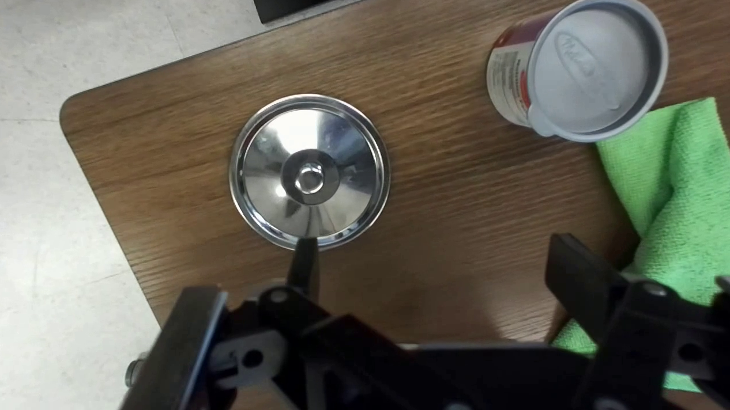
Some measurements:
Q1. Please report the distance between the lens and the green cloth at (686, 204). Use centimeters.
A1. approximately 23.0 cm

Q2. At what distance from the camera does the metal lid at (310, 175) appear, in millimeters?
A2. approximately 268 mm

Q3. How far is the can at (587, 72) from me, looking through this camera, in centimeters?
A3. approximately 19.5 cm

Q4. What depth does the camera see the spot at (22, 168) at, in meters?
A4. approximately 1.040 m

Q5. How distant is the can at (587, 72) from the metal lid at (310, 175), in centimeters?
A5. approximately 16.1 cm

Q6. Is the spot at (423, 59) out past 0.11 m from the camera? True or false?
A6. true

